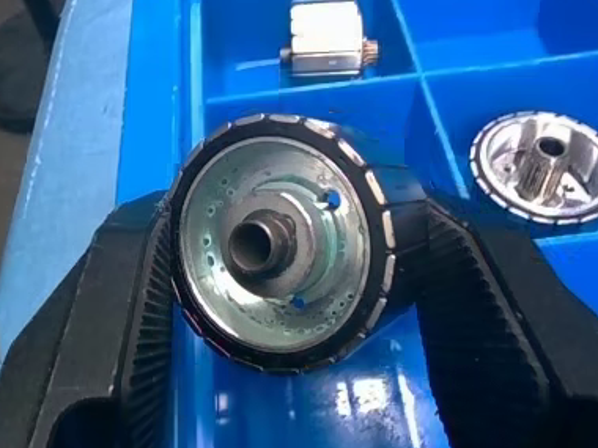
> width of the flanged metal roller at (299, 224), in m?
The true width of the flanged metal roller at (299, 224) is 0.036m.
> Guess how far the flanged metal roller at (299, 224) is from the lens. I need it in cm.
Along the camera's viewing axis, the flanged metal roller at (299, 224) is 8.7cm out.
